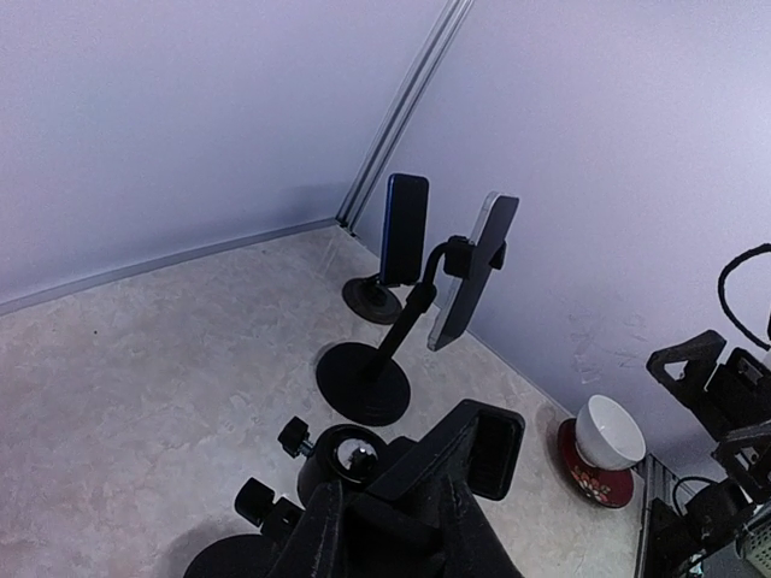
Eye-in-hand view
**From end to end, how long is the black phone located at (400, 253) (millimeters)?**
about 145 millimeters

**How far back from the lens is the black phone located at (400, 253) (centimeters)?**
about 55.4 centimeters

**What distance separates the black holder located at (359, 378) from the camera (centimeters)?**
about 46.9 centimeters

